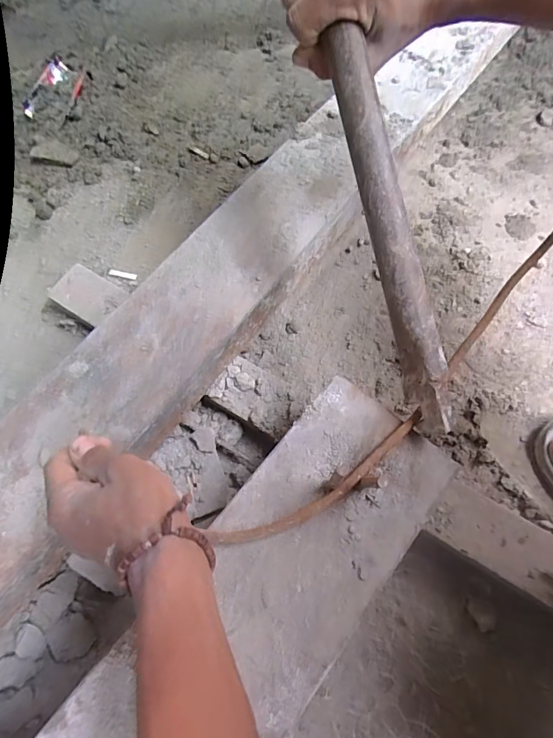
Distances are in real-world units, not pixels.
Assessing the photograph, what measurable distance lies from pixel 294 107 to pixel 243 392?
0.527 m

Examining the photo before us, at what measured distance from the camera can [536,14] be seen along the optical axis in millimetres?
283

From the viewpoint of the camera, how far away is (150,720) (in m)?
0.173

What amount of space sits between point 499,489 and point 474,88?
652 millimetres

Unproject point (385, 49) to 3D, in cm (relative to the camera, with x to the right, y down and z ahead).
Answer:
(8.2, -24.1, 30.7)

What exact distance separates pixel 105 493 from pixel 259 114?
65.6 centimetres

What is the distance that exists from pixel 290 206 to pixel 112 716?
0.483 m

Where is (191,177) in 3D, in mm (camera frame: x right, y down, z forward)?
(-131, -295, 631)

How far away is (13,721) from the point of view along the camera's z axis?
375mm

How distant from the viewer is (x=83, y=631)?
39.8 centimetres

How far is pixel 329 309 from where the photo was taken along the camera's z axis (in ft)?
1.781

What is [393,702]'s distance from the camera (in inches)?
14.80

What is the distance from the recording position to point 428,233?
58.4 cm

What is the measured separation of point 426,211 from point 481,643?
1.756 feet

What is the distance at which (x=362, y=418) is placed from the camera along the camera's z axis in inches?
12.98

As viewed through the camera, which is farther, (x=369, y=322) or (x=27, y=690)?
(x=369, y=322)

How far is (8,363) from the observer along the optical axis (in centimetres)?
53.0

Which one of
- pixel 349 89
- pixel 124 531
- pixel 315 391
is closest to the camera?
pixel 124 531

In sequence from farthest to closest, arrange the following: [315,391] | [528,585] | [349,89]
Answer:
1. [315,391]
2. [528,585]
3. [349,89]

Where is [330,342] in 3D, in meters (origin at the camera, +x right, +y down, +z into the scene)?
(0.069, -0.034, 0.525)

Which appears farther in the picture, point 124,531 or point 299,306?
point 299,306

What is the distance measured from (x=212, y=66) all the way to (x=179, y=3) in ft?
0.369

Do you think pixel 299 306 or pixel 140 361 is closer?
pixel 140 361
